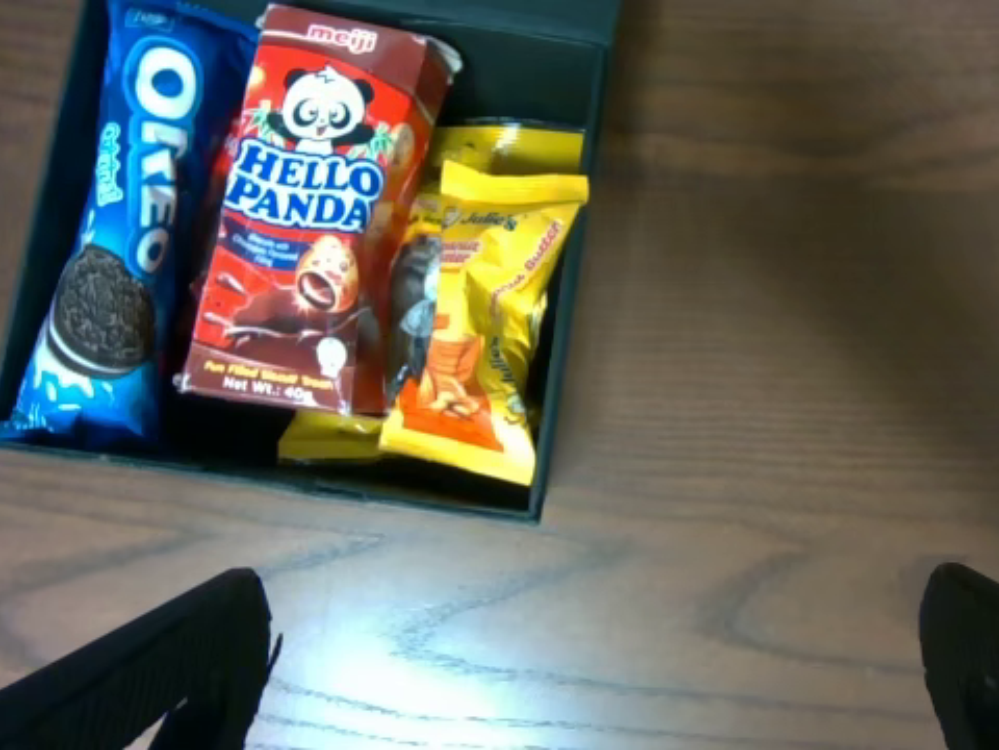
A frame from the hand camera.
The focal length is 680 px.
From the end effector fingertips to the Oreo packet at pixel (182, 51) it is 26.9 cm.
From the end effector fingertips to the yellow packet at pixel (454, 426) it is 15.4 cm.
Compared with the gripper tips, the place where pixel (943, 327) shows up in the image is higher.
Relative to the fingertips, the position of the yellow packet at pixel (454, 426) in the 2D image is higher.
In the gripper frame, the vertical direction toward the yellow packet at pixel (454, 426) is down.
